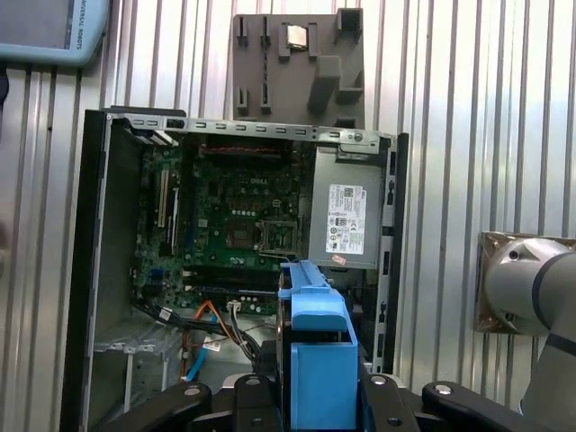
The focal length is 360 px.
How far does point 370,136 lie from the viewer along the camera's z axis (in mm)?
398

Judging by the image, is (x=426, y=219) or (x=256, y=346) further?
(x=426, y=219)

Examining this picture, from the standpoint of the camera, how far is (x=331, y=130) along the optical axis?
0.40m

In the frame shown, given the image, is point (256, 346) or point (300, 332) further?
point (256, 346)

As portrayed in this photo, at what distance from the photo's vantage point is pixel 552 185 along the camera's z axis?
0.57 m

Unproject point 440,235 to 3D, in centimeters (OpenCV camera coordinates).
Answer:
(24.8, 2.4, 57.1)

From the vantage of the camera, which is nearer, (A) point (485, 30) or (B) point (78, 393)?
(B) point (78, 393)

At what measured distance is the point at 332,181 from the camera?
40.8 centimetres

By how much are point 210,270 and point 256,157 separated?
0.21 metres

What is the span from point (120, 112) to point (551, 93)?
654 millimetres

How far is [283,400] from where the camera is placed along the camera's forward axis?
0.11 metres

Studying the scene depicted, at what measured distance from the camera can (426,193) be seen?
57.1 cm

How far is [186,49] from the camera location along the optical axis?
22.45 inches

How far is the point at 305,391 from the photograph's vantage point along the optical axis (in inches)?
4.36

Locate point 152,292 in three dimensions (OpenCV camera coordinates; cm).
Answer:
(-19.9, 10.7, 53.1)

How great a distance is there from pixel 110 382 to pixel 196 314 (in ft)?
0.47

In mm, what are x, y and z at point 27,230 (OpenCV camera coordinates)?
(-409, 17, 558)

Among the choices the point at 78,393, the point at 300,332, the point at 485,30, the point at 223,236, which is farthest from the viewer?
the point at 485,30

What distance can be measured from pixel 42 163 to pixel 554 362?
737mm

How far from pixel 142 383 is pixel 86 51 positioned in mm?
514

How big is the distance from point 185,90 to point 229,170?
153 mm

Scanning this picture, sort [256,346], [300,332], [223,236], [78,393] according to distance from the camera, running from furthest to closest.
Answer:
[223,236], [256,346], [78,393], [300,332]

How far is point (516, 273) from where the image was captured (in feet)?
1.66
